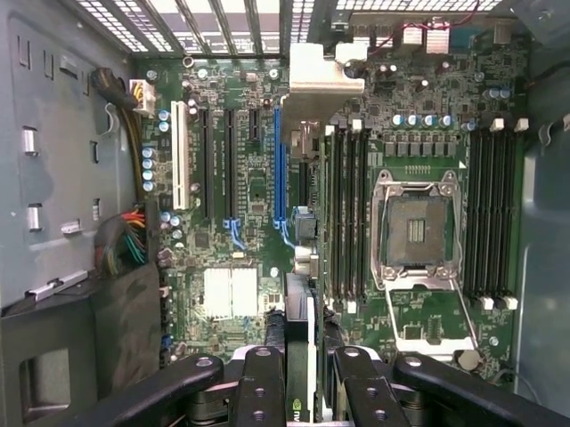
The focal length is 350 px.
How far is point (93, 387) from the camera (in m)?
0.187
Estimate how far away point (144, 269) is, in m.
0.254
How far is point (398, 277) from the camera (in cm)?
29.5
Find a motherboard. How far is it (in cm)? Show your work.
Pixel: (411, 184)
Opposite edges: (162, 215), (518, 207)
Apparent span = √((518 − 162)² + (215 − 207)²) = 356 px
Physical span ≈ 30.2 cm
Distance from the camera = focal length × physical span / apparent span = 350 × 30.2 / 356 = 29.7 cm
